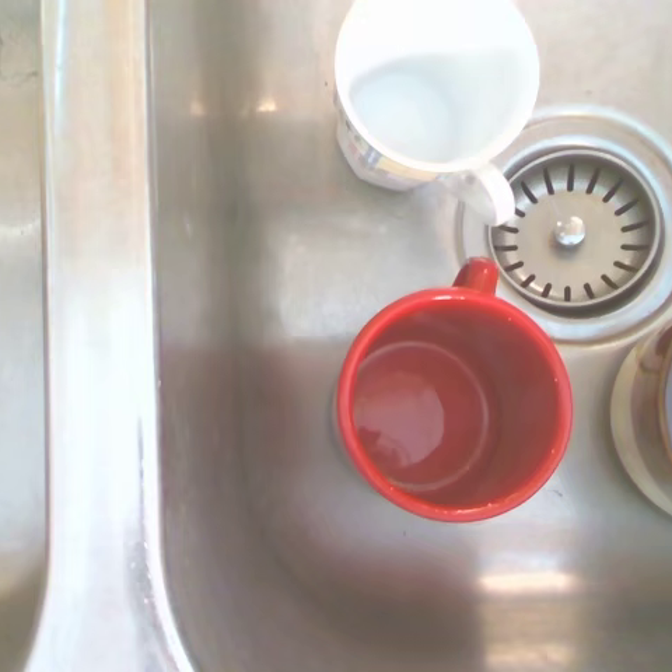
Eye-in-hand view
Input: Distance of the red mug seen at (454, 406) relative to the drain strainer seen at (573, 231) (inches)?
Output: 4.3 in.
Input: Tell me the distance from the camera to the white cup seen at (436, 87). Use inches.
Output: 16.4 in.
Input: For a 1.6 in opening, is the red mug seen at (454, 406) narrow enough? Reply YES or NO.
Output: NO.
Input: How far off is the drain strainer seen at (573, 231) from whoever took this picture (inches)?
Output: 17.0 in.
